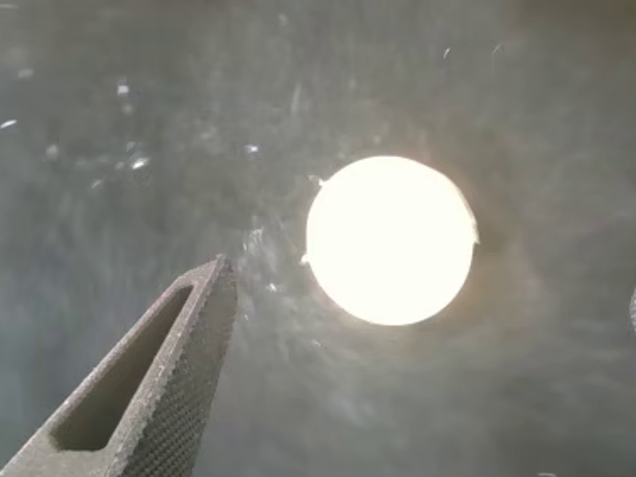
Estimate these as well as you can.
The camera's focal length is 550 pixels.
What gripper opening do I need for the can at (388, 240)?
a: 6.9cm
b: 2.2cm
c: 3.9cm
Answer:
a
